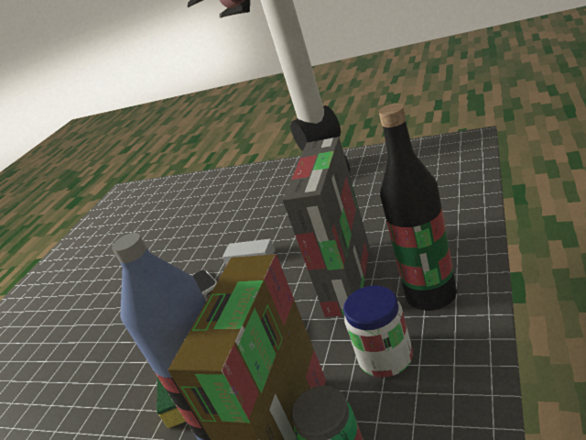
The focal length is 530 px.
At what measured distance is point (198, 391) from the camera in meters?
0.503

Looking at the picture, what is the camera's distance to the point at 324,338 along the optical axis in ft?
2.551

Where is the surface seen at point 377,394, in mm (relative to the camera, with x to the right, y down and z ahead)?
(108, 222, 668)

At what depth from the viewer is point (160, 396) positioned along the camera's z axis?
28.67 inches

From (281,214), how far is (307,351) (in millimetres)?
492

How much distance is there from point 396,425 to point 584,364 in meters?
1.319

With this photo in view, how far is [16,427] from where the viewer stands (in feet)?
2.681

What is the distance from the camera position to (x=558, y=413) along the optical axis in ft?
5.079

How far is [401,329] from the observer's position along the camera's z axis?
0.656 meters

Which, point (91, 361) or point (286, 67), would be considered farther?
point (286, 67)

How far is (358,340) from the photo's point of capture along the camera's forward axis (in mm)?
658

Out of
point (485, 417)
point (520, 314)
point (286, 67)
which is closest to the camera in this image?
point (485, 417)

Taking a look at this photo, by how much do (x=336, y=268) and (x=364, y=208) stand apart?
0.312m

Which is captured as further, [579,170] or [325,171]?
[579,170]

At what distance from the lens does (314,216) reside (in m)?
0.709

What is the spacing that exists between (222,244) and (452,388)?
58.4 cm

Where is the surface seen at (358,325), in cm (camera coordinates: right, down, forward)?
(8.0, 13.0, 64.4)
